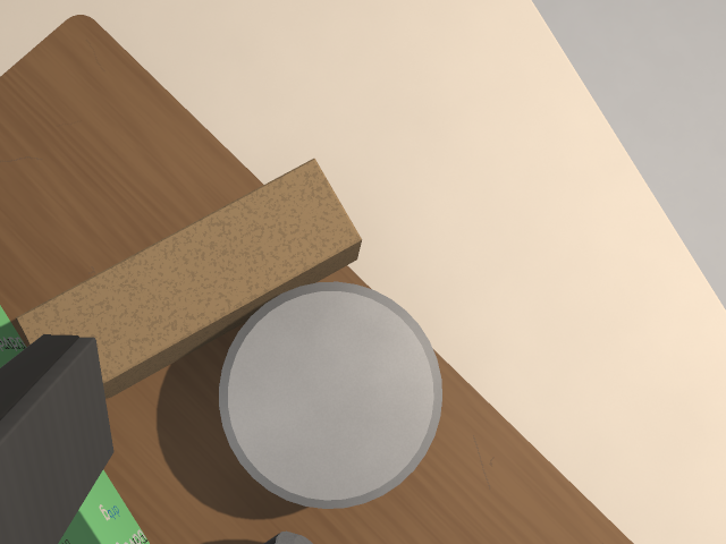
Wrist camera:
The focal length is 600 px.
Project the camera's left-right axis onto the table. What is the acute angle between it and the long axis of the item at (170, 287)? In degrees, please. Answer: 30
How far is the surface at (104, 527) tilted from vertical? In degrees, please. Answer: 0
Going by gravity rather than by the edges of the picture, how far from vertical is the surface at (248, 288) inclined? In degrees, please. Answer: 90
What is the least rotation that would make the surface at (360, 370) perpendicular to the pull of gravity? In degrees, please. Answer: 0
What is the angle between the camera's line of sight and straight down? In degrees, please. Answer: 8
